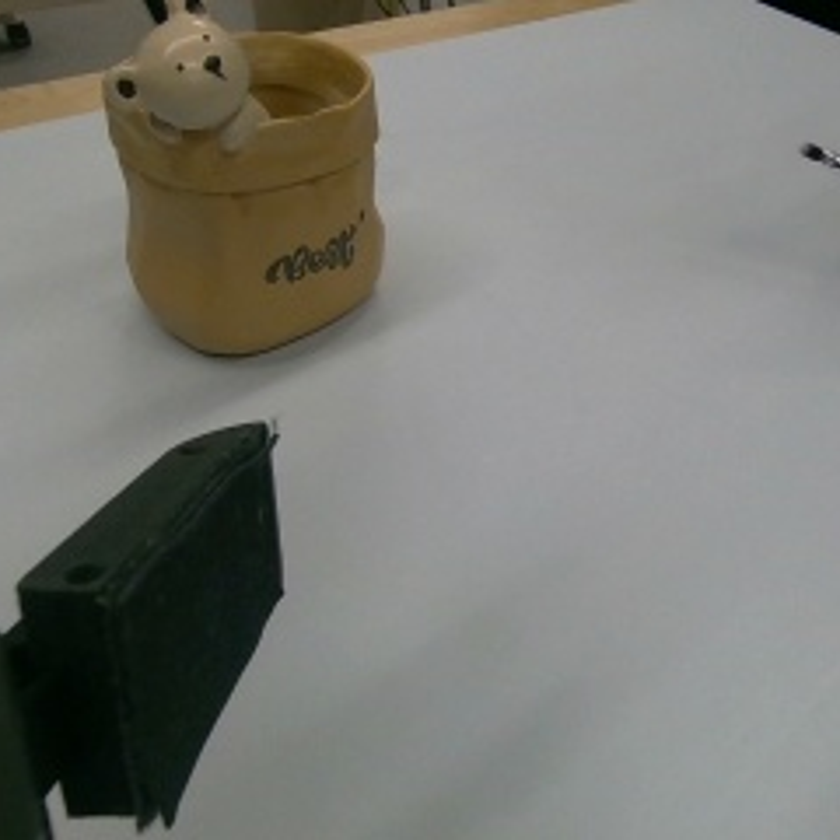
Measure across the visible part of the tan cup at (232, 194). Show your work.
Physical size ~ 7.4 cm
Opposite edges: (131, 209), (373, 175)
Size in the image = sqrt((373 - 131)**2 + (209 - 175)**2) = 244 px
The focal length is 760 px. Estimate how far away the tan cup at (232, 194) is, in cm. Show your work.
Depth = focal length * physical size / size in the image = 760 * 7.4 / 244 = 23.0 cm
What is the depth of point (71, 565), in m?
0.07
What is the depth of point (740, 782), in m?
0.17
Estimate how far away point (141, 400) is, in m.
0.23
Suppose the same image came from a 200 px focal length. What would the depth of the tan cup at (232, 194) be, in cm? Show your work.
Depth = focal length * physical size / size in the image = 200 * 7.4 / 244 = 6.1 cm
